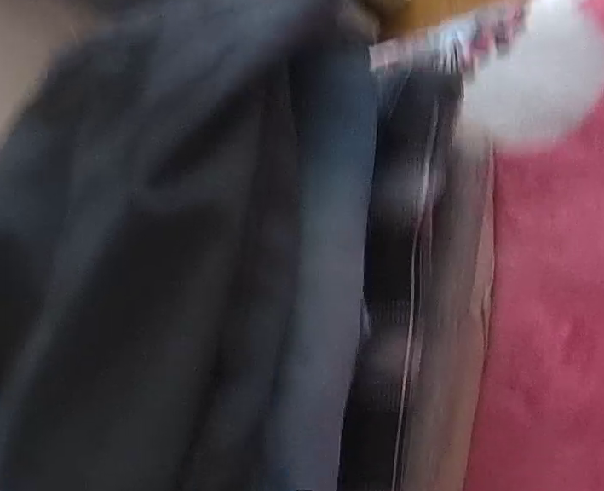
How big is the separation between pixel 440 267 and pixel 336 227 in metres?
0.052

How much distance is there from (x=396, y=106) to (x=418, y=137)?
0.015 meters

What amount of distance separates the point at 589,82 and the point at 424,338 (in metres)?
0.162

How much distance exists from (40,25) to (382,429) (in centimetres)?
114.8

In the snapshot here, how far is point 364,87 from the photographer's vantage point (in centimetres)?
21.3

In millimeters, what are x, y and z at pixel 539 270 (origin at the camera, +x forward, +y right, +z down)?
(263, 104, 7)

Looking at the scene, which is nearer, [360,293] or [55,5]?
[360,293]

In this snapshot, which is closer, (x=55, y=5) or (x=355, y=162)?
(x=355, y=162)

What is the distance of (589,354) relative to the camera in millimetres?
230

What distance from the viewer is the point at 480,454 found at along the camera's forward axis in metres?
0.245

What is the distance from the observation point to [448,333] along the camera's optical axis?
0.737 ft

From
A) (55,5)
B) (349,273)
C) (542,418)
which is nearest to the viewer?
(349,273)

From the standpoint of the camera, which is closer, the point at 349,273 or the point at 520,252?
the point at 349,273

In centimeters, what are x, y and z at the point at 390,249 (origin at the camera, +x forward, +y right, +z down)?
(21.0, 2.9, 0.1)

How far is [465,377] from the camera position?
248mm

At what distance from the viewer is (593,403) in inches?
8.65

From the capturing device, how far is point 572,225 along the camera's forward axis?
0.848ft

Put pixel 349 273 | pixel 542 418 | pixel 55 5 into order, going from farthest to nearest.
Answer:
pixel 55 5
pixel 542 418
pixel 349 273

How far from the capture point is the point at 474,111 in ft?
1.070

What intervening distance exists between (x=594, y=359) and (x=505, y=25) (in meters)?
0.195

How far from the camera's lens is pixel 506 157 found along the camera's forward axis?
30.2 cm

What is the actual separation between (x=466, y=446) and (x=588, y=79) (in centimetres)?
17.8

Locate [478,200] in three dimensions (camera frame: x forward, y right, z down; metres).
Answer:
(0.259, 0.074, -0.020)
